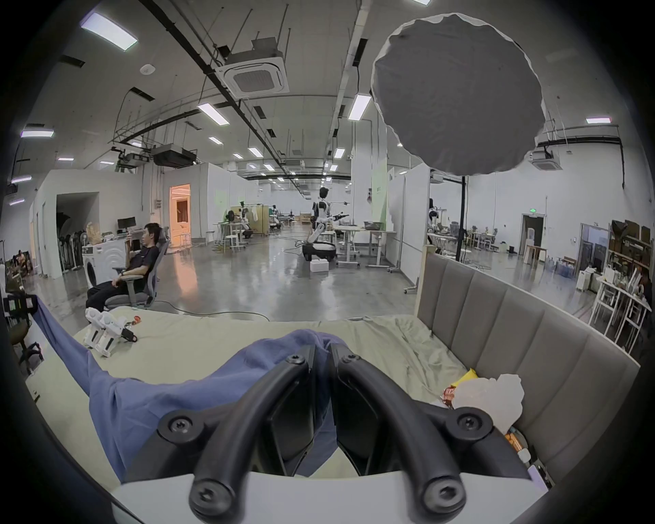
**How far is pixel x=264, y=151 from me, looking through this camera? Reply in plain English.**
In camera coordinates, pixel x=264, y=151 has a depth of 655 cm.

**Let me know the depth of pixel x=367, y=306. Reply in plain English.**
The distance from the camera to pixel x=367, y=306 is 213 cm.

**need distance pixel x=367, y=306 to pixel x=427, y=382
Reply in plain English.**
From pixel x=367, y=306 to pixel x=427, y=382 it is 163 cm.

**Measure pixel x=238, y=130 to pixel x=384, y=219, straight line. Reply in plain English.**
Taking depth into account, pixel x=238, y=130 and pixel x=384, y=219 are 611 cm apart.

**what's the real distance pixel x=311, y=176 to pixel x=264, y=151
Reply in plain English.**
distance from pixel x=311, y=176 to pixel x=264, y=151 is roughly 224 cm

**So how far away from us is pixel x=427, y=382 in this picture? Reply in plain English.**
From the lens, pixel x=427, y=382 is about 51 cm away.

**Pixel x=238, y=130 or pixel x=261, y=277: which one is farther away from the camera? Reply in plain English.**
As for pixel x=238, y=130 and pixel x=261, y=277, the farther away is pixel x=238, y=130.

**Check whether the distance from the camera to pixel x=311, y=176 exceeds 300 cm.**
yes

